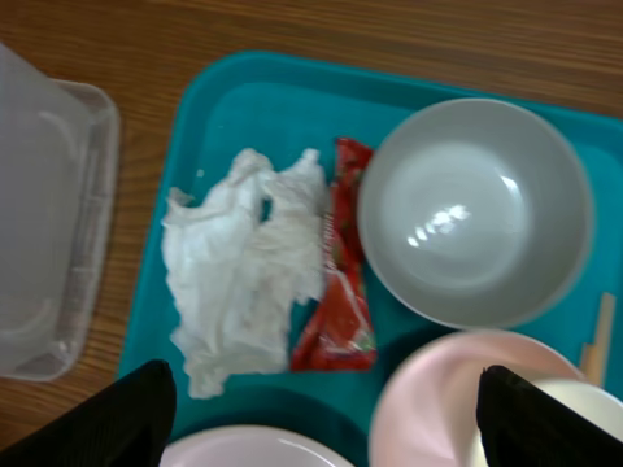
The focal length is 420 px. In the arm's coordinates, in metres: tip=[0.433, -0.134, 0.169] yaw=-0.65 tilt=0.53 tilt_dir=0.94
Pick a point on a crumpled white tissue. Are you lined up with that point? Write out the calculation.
Crumpled white tissue: at (236, 265)
Going straight down, the gripper lands at: (329, 313)
Gap right in the image ≈ -0.051 m
Gap up in the image ≈ 0.026 m
Image right, in the arm's axes = (cos(yaw), sin(yaw)) = (cos(-0.65), sin(-0.65)) = (0.796, -0.605)
Image up, in the arm's axes = (-sin(yaw), cos(yaw)) = (0.605, 0.796)
Move = gap right × image right + gap up × image up = -0.051 × (0.796, -0.605) + 0.026 × (0.605, 0.796) = (-0.025, 0.052) m
Goal = tip + move = (0.433, -0.134) + (-0.025, 0.052) = (0.408, -0.082) m
Distance to move = √((-0.025)² + 0.052²) = 0.058 m
Lined up (within 0.02 m)? 0.058 ≥ 0.02, so no
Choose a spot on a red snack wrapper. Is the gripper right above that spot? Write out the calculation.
Red snack wrapper: at (343, 265)
Going straight down, the gripper lands at: (329, 313)
Gap right in the image ≈ 0.007 m
Gap up in the image ≈ 0.027 m
Image right, in the arm's axes = (cos(yaw), sin(yaw)) = (cos(-0.65), sin(-0.65)) = (0.796, -0.605)
Image up, in the arm's axes = (-sin(yaw), cos(yaw)) = (0.605, 0.796)
Move = gap right × image right + gap up × image up = 0.007 × (0.796, -0.605) + 0.027 × (0.605, 0.796) = (0.022, 0.017) m
Goal = tip + move = (0.433, -0.134) + (0.022, 0.017) = (0.455, -0.117) m
Distance to move = √(0.022² + 0.017²) = 0.028 m
Lined up (within 0.02 m)? 0.028 ≥ 0.02, so no
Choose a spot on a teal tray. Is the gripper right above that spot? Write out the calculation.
Teal tray: at (236, 90)
Going straight down, the gripper lands at: (329, 313)
Gap right in the image ≈ -0.062 m
Gap up in the image ≈ 0.139 m
Image right, in the arm's axes = (cos(yaw), sin(yaw)) = (cos(-0.65), sin(-0.65)) = (0.796, -0.605)
Image up, in the arm's axes = (-sin(yaw), cos(yaw)) = (0.605, 0.796)
Move = gap right × image right + gap up × image up = -0.062 × (0.796, -0.605) + 0.139 × (0.605, 0.796) = (0.035, 0.148) m
Goal = tip + move = (0.433, -0.134) + (0.035, 0.148) = (0.468, 0.014) m
Distance to move = √(0.035² + 0.148²) = 0.152 m
Lined up (within 0.02 m)? 0.152 ≥ 0.02, so no
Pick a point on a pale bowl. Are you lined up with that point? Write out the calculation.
Pale bowl: at (471, 213)
Going straight down, the gripper lands at: (329, 313)
Gap right in the image ≈ 0.086 m
Gap up in the image ≈ 0.059 m
Image right, in the arm's axes = (cos(yaw), sin(yaw)) = (cos(-0.65), sin(-0.65)) = (0.796, -0.605)
Image up, in the arm's axes = (-sin(yaw), cos(yaw)) = (0.605, 0.796)
Move = gap right × image right + gap up × image up = 0.086 × (0.796, -0.605) + 0.059 × (0.605, 0.796) = (0.104, -0.005) m
Goal = tip + move = (0.433, -0.134) + (0.104, -0.005) = (0.537, -0.139) m
Distance to move = √(0.104² + (-0.005)²) = 0.104 m
Lined up (within 0.02 m)? 0.104 ≥ 0.02, so no
